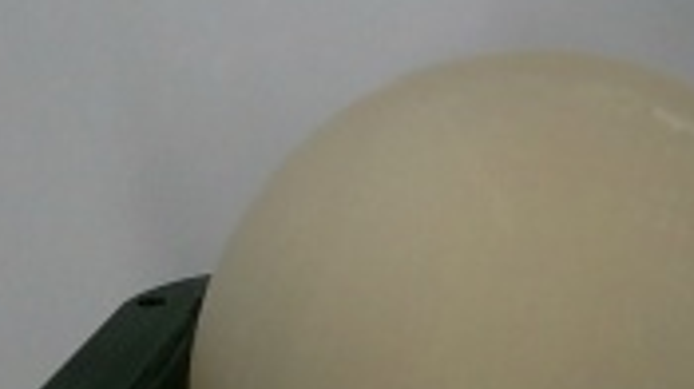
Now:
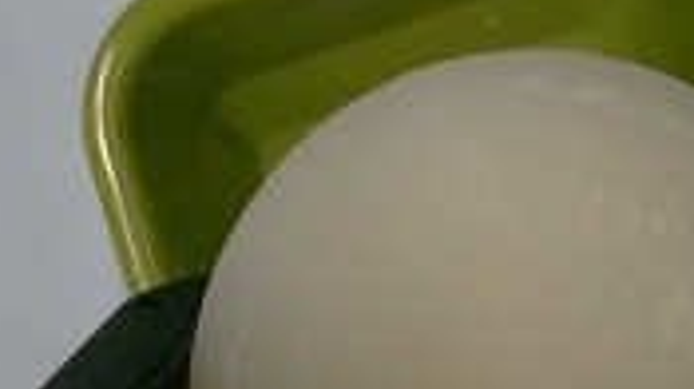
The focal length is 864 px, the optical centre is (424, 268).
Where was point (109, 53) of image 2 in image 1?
out of view
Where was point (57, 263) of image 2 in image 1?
out of view
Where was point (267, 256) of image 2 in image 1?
moved
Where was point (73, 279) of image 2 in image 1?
out of view
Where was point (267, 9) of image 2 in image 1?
out of view
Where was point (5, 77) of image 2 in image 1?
out of view
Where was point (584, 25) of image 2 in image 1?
out of view
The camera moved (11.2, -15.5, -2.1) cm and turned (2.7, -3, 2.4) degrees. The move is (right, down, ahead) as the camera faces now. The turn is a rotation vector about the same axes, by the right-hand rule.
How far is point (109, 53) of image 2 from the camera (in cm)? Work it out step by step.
Match in image 1: out of view, so can't triangulate
Depth ≈ 11.3 cm
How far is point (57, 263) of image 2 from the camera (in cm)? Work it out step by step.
Match in image 1: out of view, so can't triangulate
Depth ≈ 14.7 cm
